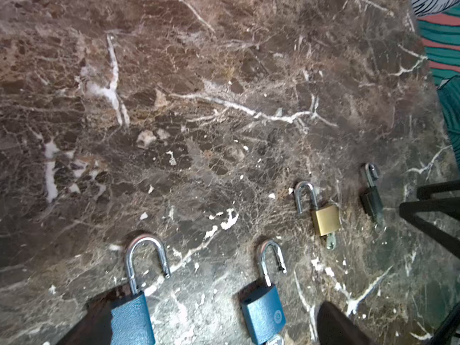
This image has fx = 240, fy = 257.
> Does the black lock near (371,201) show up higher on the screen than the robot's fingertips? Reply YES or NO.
YES.
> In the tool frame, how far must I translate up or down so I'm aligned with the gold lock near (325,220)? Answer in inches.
In the tool frame, the vertical correction needed to align with the gold lock near (325,220) is 3 inches down.
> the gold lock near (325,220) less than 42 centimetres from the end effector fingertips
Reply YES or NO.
YES
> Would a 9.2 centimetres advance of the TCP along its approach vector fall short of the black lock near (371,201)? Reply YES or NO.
YES
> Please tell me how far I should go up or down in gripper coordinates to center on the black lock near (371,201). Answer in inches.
The up/down move of the end effector in its own frame that lines it up with the black lock near (371,201) is 3 inches down.
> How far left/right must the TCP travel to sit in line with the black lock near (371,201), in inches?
The arm's lateral step to align the jaws with the black lock near (371,201) is 9 inches right.
